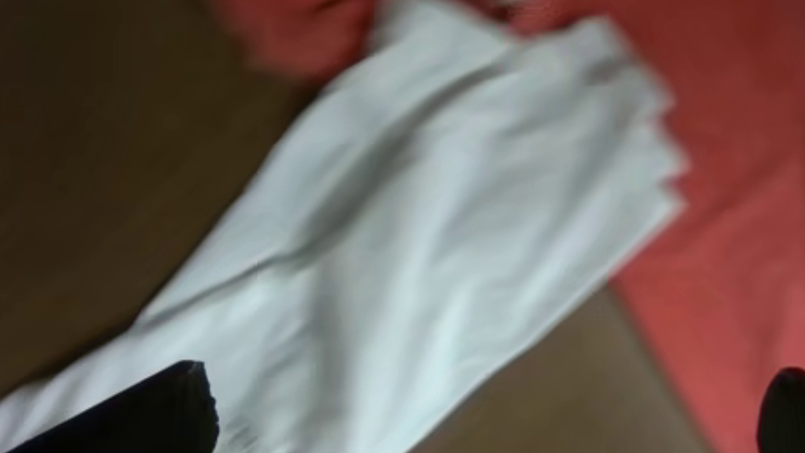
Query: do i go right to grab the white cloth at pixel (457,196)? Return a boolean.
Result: False
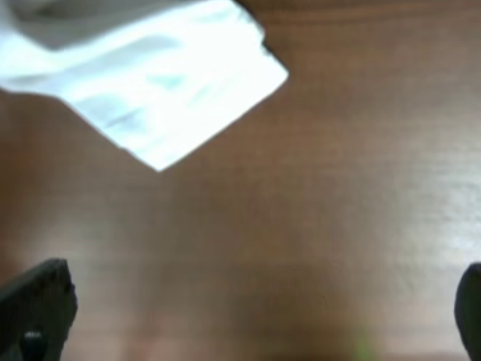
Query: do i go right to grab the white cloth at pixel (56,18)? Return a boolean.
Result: False
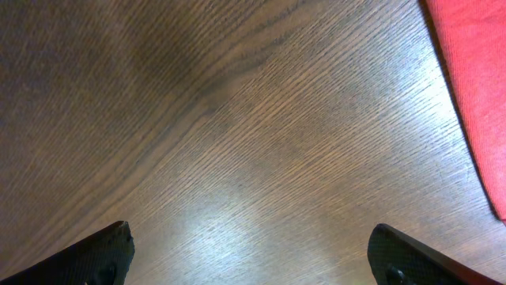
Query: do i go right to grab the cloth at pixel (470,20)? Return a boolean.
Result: True
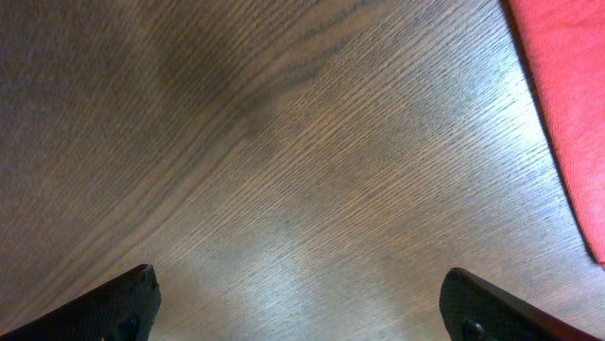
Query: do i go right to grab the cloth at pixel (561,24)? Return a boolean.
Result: True
